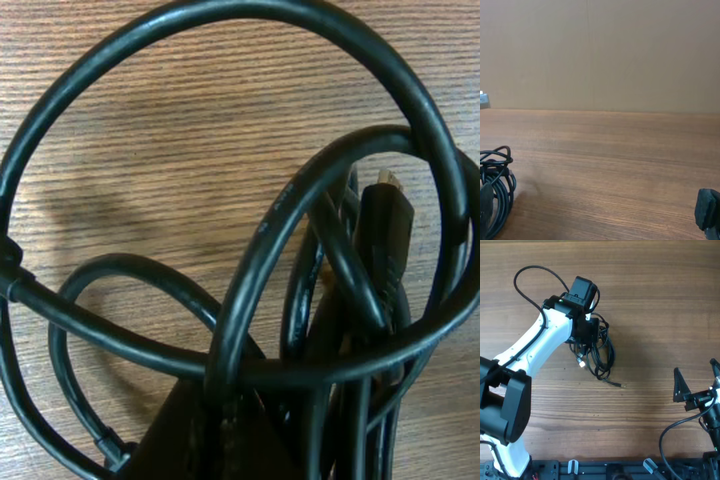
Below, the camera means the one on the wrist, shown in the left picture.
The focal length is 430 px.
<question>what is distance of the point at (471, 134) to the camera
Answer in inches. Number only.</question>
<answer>6.5</answer>
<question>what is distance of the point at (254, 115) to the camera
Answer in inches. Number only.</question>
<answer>5.8</answer>
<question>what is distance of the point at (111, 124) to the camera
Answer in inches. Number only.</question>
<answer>5.5</answer>
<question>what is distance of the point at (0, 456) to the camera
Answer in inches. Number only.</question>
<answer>6.3</answer>
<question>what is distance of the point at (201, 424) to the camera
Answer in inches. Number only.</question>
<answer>2.9</answer>
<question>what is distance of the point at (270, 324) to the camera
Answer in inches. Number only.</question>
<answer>6.5</answer>
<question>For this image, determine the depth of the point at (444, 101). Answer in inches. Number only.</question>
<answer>6.3</answer>
